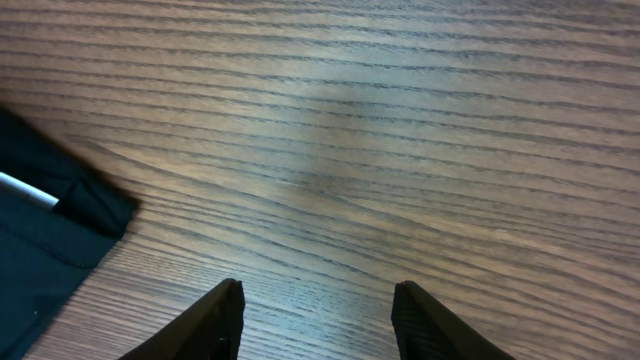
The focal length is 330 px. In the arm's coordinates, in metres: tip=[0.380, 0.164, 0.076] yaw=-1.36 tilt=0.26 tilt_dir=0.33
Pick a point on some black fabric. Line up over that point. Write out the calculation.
Black fabric: at (56, 240)
Going straight down, the gripper lands at: (322, 216)
Gap right in the picture ≈ -0.155 m
Gap up in the picture ≈ -0.018 m
Picture right, in the arm's axes = (cos(yaw), sin(yaw)) = (cos(-1.36), sin(-1.36)) = (0.209, -0.978)
Picture up, in the arm's axes = (-sin(yaw), cos(yaw)) = (0.978, 0.209)
Move = gap right × picture right + gap up × picture up = -0.155 × (0.209, -0.978) + (-0.018) × (0.978, 0.209) = (-0.050, 0.148) m
Goal = tip + move = (0.380, 0.164) + (-0.050, 0.148) = (0.330, 0.312) m
Length of the move = √((-0.050)² + 0.148²) = 0.156 m
Lined up already (within 0.02 m)? 0.156 ≥ 0.02, so no
